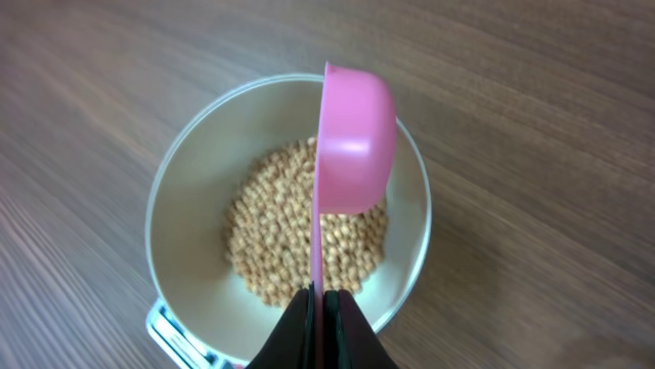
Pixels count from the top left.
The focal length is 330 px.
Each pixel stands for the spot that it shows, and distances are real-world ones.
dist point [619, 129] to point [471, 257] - 0.154 m
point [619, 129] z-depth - 0.256 m
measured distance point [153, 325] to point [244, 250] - 0.118 m
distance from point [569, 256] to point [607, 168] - 0.075 m
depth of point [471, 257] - 0.251 m
